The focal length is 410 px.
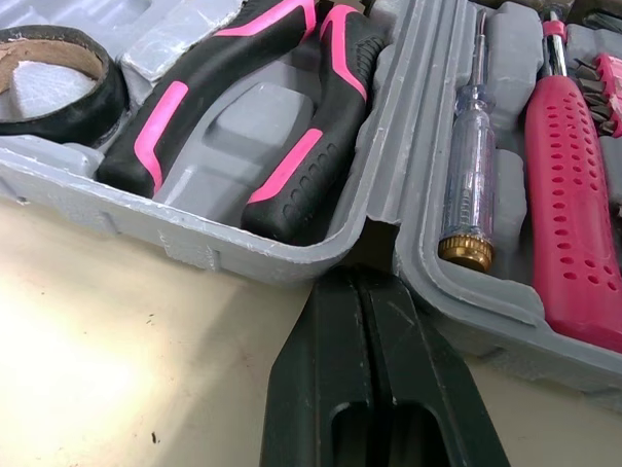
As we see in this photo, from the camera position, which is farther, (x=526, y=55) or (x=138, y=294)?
(x=526, y=55)

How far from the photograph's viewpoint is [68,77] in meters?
0.111

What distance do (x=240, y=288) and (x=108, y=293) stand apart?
0.032 meters

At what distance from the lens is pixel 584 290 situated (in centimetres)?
8.5

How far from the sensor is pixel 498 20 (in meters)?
0.150

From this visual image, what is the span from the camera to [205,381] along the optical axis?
0.295ft

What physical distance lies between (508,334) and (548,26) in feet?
0.467

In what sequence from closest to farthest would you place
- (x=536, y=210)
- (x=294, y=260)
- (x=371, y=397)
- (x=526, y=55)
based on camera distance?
(x=371, y=397) → (x=294, y=260) → (x=536, y=210) → (x=526, y=55)

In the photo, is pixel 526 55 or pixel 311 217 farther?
pixel 526 55

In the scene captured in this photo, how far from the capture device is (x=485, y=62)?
0.440 feet

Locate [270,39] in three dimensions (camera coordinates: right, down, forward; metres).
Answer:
(-0.012, -0.059, 0.125)

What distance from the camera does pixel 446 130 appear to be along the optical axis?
10.1 centimetres

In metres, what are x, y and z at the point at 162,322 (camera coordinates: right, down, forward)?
(-0.035, 0.021, 0.096)

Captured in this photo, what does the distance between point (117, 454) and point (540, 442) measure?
3.53 inches

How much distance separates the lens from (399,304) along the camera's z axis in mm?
73

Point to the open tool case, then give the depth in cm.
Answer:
(221,248), 8.2 cm

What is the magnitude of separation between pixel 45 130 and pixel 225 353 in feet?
0.220

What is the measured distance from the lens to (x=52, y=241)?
0.337ft
